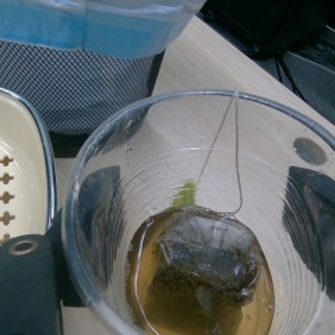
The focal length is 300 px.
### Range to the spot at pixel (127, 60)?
25.6 centimetres

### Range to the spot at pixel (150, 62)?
28.2 centimetres

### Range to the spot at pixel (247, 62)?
51.2 centimetres

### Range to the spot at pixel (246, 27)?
170.8 centimetres

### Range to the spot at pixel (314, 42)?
205.8 centimetres

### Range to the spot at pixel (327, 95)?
170.7 centimetres

